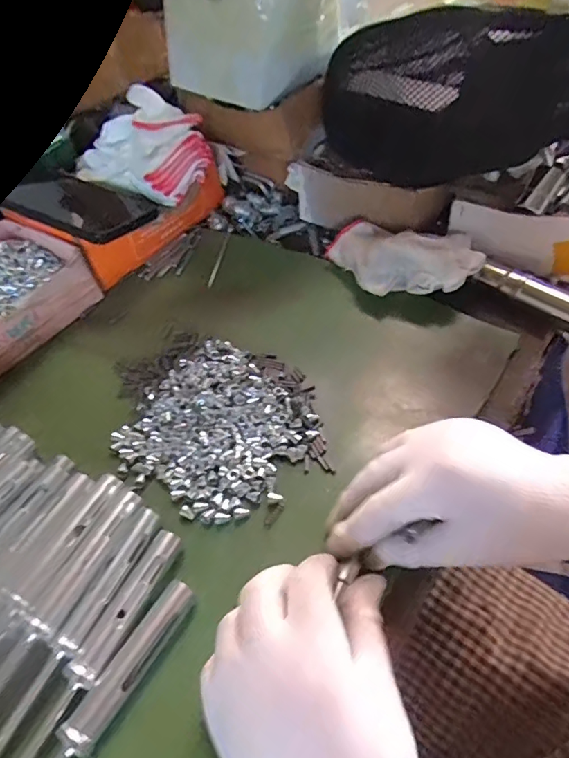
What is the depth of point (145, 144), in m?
0.472
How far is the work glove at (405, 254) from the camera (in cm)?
43.2
